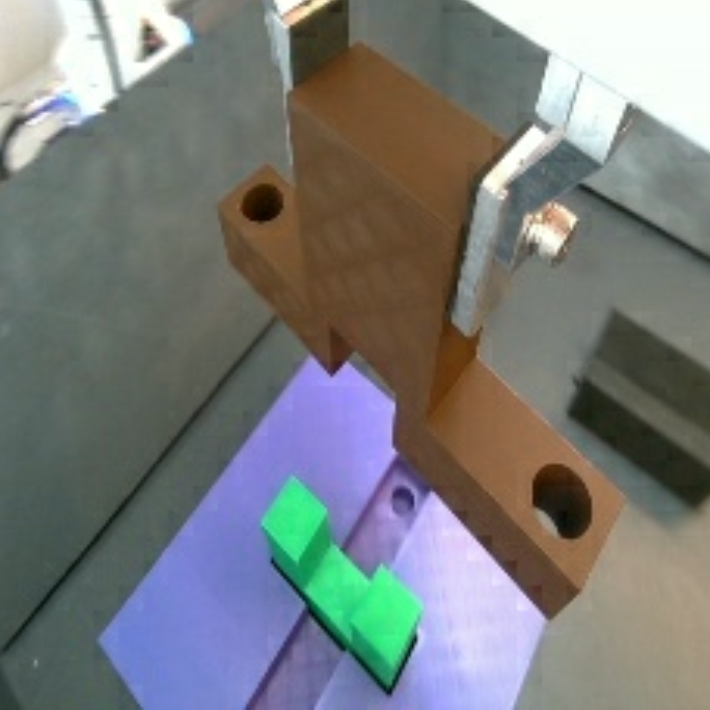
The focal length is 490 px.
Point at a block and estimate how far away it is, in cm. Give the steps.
Location: (387, 615)
Edges: (365, 664), (403, 589)
Span in the image = sqrt((403 - 365)**2 + (664 - 589)**2) = 84 px
Actual span ~ 4.7 cm
Distance = focal length * actual span / span in the image = 490 * 4.7 / 84 = 27.4 cm
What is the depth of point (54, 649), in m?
0.363
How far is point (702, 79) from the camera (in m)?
0.061
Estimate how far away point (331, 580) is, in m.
0.324
